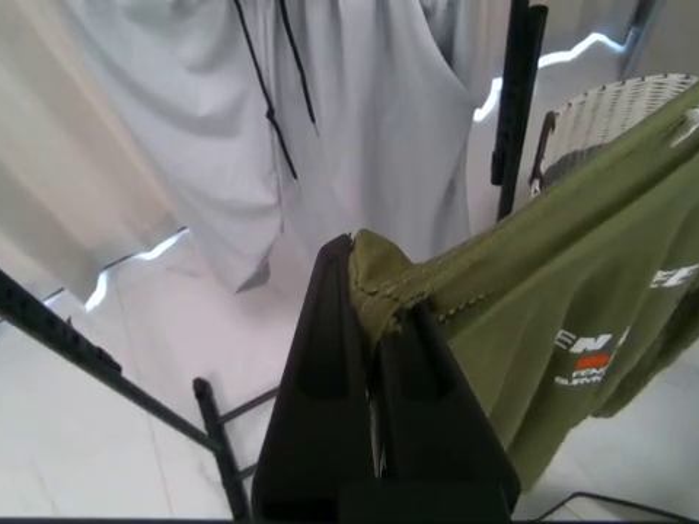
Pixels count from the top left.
Pixel <19, 61> and pixel <8, 449>: which is further from the camera? It's pixel <8, 449>.
Pixel <130, 152> and pixel <666, 389>: which is further from the camera? It's pixel <130, 152>.
From this vantage point, how far off is pixel <139, 457> in millimeters? Its depth is about 1073 mm.
I'd like to know the distance between pixel <26, 140> and pixel <40, 454>. Give it in millimeters. Roughly 770 mm in a straight line.
